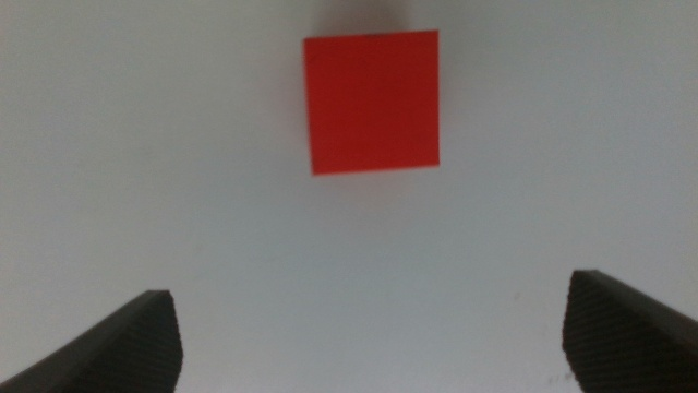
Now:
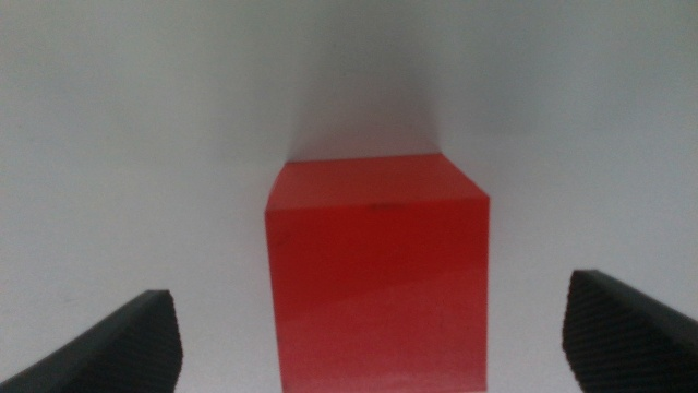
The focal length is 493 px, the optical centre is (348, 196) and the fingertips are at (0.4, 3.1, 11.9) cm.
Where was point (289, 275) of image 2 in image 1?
[318, 82]
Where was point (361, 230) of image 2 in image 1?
[362, 51]
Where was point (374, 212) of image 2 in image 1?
[369, 38]
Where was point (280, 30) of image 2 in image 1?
out of view
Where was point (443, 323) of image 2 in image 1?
[411, 122]
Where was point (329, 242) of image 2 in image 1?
[342, 60]
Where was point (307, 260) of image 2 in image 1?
[328, 72]
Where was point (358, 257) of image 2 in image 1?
[360, 69]
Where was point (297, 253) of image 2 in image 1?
[322, 67]
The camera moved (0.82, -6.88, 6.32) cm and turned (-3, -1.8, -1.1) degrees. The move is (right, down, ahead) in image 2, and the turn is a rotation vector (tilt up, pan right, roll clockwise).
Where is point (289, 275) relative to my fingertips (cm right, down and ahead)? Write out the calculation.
Match in image 1: (318, 82)
Lens distortion: small
Corrected for the turn = (318, 82) rotated by (3, 1.8, 1.1) degrees = (336, 54)
Disparity in y = 54 - 275 = -221 px
Pixels from centre = 54 - 196 = -142 px
Depth = (focal length × move down - pixels from centre × move ahead) / disparity = (493 × (-6.88) - (-142) × 6.32) / (-221) = (-3391.84 - (-897.44)) / (-221) = -2494.4 / (-221) = 11.3 cm
Right of the camera = (x - centre x) × depth / focal length = (289 - 348) × 11.3 / 493 = -1.4 cm
Down from the camera = (y - centre y) × depth / focal length = (275 - 196) × 11.3 / 493 = 1.8 cm
From the fingertips = (right, down, depth) - fingertips = (-1.4, 1.8, 11.3) - (0.4, 3.1, 11.9) = (-1.8, -1.3, -0.6) cm
Between the fingers? maybe
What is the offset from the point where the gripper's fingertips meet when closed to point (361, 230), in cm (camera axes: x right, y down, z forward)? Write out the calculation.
Match in image 1: (362, 51)
Lens distortion: small
Corrected for the turn = (362, 51) rotated by (3, 1.8, 1.1) degrees = (381, 23)
Disparity in y = 23 - 230 = -207 px
Pixels from centre = 23 - 196 = -173 px
Depth = (focal length × move down - pixels from centre × move ahead) / disparity = (493 × (-6.88) - (-173) × 6.32) / (-207) = (-3391.84 - (-1093.36)) / (-207) = -2298.48 / (-207) = 11.1 cm
Right of the camera = (x - centre x) × depth / focal length = (361 - 348) × 11.1 / 493 = 0.3 cm
Down from the camera = (y - centre y) × depth / focal length = (230 - 196) × 11.1 / 493 = 0.8 cm
From the fingertips = (right, down, depth) - fingertips = (0.3, 0.8, 11.1) - (0.4, 3.1, 11.9) = (-0.1, -2.3, -0.8) cm
Between the fingers? no
